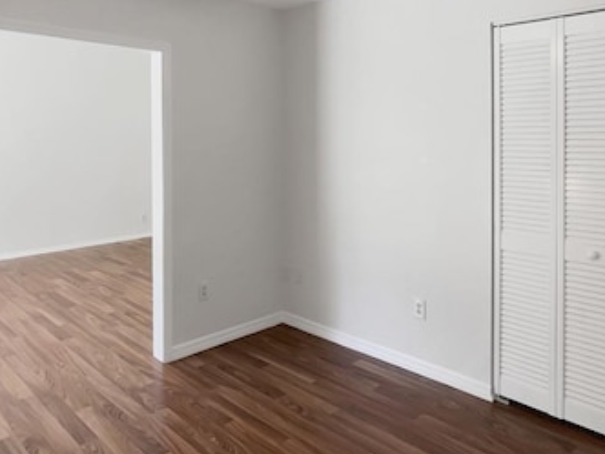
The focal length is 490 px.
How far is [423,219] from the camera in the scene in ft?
10.5

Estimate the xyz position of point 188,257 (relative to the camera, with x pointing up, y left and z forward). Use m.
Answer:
(-0.19, 0.79, 3.36)

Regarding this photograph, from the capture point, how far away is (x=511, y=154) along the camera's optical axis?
2765mm

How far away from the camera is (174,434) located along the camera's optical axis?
8.44ft

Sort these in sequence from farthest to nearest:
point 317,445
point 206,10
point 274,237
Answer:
point 274,237 > point 206,10 > point 317,445

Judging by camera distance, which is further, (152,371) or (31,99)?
(31,99)

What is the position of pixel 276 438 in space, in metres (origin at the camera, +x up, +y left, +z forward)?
(-1.01, 0.15, 2.60)

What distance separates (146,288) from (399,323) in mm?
2561

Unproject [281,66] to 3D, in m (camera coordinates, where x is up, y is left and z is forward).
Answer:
(1.29, 0.18, 3.79)

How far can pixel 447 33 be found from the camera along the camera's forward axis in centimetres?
288

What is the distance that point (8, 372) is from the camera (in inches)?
121

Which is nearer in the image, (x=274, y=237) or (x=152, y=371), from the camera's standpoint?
(x=152, y=371)

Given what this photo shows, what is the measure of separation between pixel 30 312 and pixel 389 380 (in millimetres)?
2917

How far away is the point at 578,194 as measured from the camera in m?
2.59

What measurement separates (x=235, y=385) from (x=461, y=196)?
1.74 meters

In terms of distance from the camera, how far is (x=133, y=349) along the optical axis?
3.48 metres

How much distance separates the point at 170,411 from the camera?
277 centimetres

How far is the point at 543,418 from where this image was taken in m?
2.88

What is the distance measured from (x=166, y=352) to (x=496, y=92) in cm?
257

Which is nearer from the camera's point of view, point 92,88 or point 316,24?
point 316,24

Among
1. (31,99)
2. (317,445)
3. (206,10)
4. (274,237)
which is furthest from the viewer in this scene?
(31,99)

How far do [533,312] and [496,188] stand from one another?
0.67 meters

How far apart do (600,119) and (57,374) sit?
3.33 meters
